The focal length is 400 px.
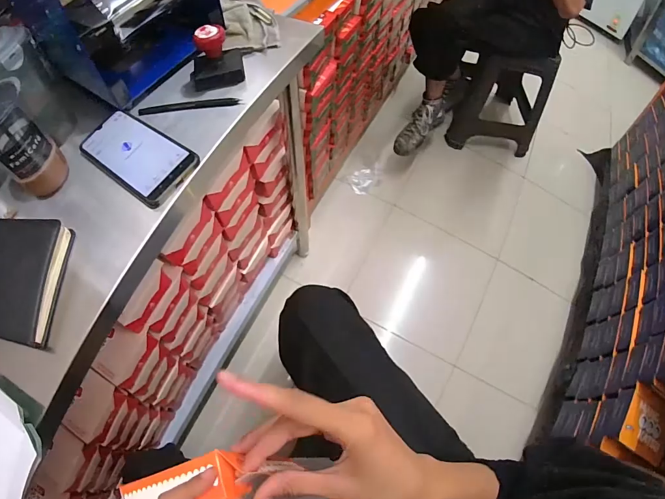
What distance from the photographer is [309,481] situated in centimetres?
21.8

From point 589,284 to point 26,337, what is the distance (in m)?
1.44

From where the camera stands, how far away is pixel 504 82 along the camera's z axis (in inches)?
62.74

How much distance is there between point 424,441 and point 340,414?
1.157 feet

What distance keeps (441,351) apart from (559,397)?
16.12 inches

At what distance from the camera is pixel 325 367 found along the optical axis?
55.4cm

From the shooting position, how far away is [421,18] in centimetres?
93.6

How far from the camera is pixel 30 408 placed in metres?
0.31

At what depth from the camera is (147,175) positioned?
401 mm

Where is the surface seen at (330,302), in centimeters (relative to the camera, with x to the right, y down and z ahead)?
(-0.3, 8.3, 62.6)

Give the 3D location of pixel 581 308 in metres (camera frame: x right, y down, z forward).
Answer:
(0.832, 0.171, 1.130)

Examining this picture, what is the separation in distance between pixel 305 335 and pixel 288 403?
38.9 centimetres

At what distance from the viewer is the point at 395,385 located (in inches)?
22.38

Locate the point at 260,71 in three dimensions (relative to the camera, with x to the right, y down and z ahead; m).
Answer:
(-0.089, -0.234, 0.478)

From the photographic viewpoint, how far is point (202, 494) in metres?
0.21

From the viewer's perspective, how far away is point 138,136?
42.5 centimetres
